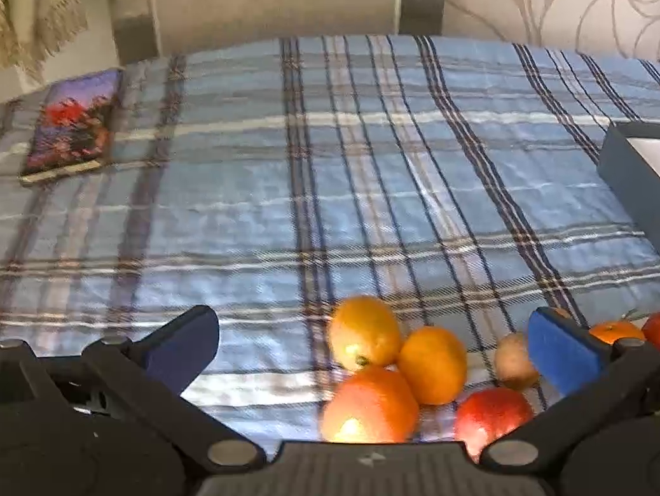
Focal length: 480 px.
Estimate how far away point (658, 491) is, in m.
0.04
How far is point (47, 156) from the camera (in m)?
0.30
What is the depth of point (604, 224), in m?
0.29
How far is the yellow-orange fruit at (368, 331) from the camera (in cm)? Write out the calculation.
True size: about 3.1 cm
Endpoints: (327, 340), (399, 325)
Apparent size = sqrt((399 - 327)^2 + (340 - 325)^2) = 74 px
Depth = focal length * true size / apparent size = 480 * 3.1 / 74 = 20.1 cm
